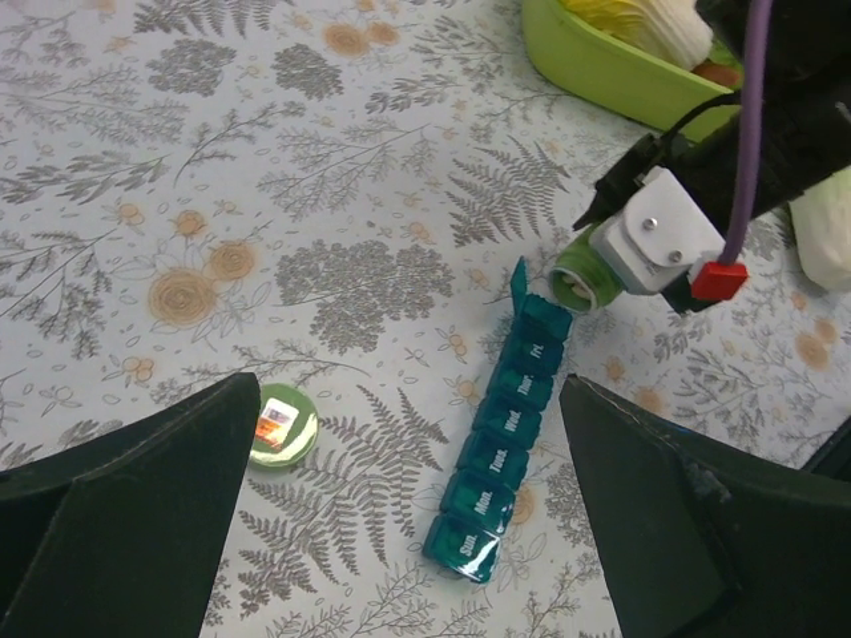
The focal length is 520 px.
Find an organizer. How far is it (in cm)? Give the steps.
Location: (476, 505)
Opposite edges: (476, 413), (537, 433)
Span in the image = sqrt((537 - 476)^2 + (433 - 413)^2) = 64 px
Physical span ≈ 4.2 cm
Distance = focal length * physical span / span in the image = 520 * 4.2 / 64 = 34.1 cm
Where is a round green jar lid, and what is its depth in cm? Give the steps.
Location: (287, 424)
Opposite edges: (280, 466), (293, 388)
Span in the image = sqrt((293 - 280)^2 + (466 - 388)^2) = 79 px
Physical span ≈ 4.6 cm
Distance = focal length * physical span / span in the image = 520 * 4.6 / 79 = 30.3 cm
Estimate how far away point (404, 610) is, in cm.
29.9
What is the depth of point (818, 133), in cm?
25.2
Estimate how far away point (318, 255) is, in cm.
37.2
